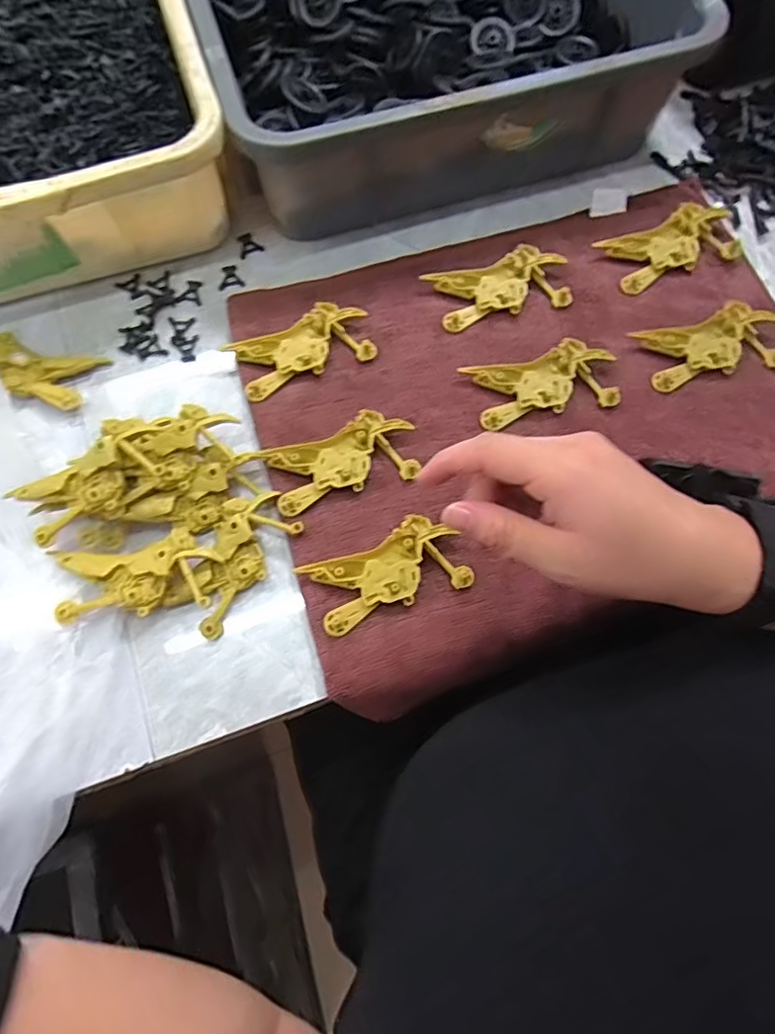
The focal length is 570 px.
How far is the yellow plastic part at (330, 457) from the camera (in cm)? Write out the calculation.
Edge pixels: (270, 468), (412, 424)
Physical size ≈ 10.1 cm
Size in pixels = √((412 - 270)² + (468 - 424)²) = 149 px
Depth = focal length · physical size / size in pixels = 570 · 10.1 / 149 = 38.6 cm
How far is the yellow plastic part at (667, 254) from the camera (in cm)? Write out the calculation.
Edge pixels: (604, 255), (727, 212)
Physical size ≈ 10.2 cm
Size in pixels = √((727 - 604)² + (255 - 212)²) = 130 px
Depth = focal length · physical size / size in pixels = 570 · 10.2 / 130 = 44.7 cm
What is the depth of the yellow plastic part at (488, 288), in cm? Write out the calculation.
Edge pixels: (432, 289), (566, 258)
Physical size ≈ 10.4 cm
Size in pixels = √((566 - 432)² + (289 - 258)²) = 138 px
Depth = focal length · physical size / size in pixels = 570 · 10.4 / 138 = 43.0 cm
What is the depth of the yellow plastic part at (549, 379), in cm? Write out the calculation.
Edge pixels: (472, 383), (613, 354)
Physical size ≈ 10.2 cm
Size in pixels = √((613 - 472)² + (383 - 354)²) = 144 px
Depth = focal length · physical size / size in pixels = 570 · 10.2 / 144 = 40.4 cm
